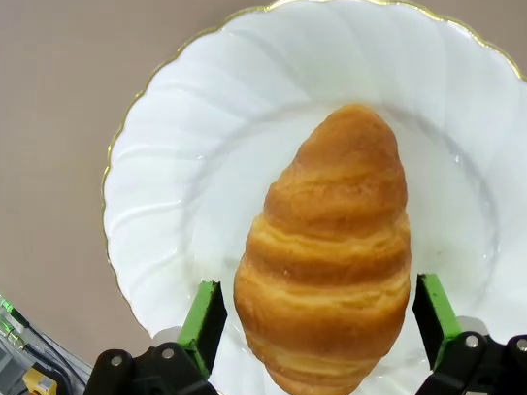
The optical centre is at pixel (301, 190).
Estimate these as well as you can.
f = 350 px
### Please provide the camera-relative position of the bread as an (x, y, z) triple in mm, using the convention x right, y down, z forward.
(9, 17, 111)

